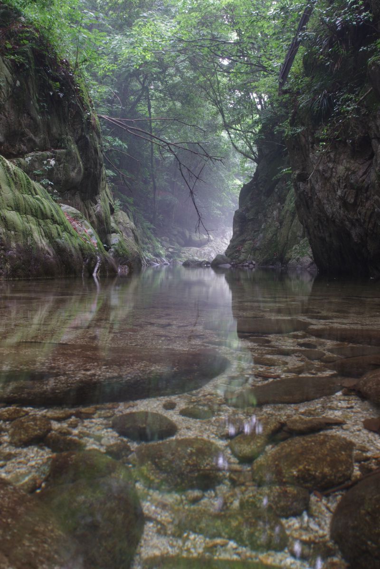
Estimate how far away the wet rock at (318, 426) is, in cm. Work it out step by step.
Edges: (284, 423), (345, 423)
Actual span ~ 18.7 cm
Span in pixels = 345 - 284 = 61 px
Focal length ~ 340 px
Depth = focal length * actual span / span in pixels = 340 * 18.7 / 61 = 104.2 cm
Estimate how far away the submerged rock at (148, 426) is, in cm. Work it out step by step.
Edges: (111, 426), (177, 426)
Actual span ~ 19.8 cm
Span in pixels = 177 - 111 = 66 px
Depth = focal length * actual span / span in pixels = 340 * 19.8 / 66 = 102.0 cm
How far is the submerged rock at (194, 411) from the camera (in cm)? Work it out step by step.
Edges: (180, 409), (213, 415)
Actual span ~ 11.3 cm
Span in pixels = sqrt((213 - 180)**2 + (415 - 409)**2) = 34 px
Depth = focal length * actual span / span in pixels = 340 * 11.3 / 34 = 113.0 cm
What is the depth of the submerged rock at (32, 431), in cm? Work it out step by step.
Edges: (9, 430), (50, 430)
Actual span ~ 11.8 cm
Span in pixels = 50 - 9 = 41 px
Depth = focal length * actual span / span in pixels = 340 * 11.8 / 41 = 97.9 cm
